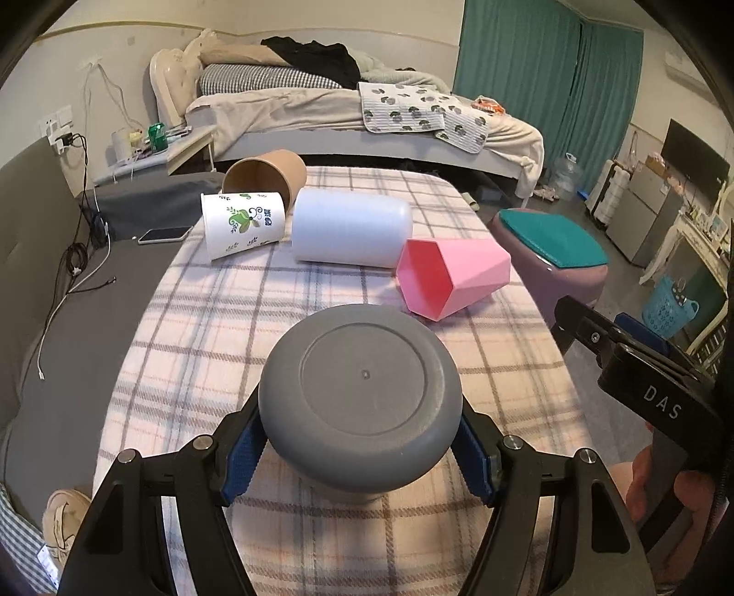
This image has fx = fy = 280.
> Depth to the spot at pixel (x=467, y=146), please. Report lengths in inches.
That's 46.5 in.
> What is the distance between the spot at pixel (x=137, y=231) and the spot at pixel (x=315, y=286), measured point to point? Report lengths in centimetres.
Roughly 74.5 cm in a straight line.
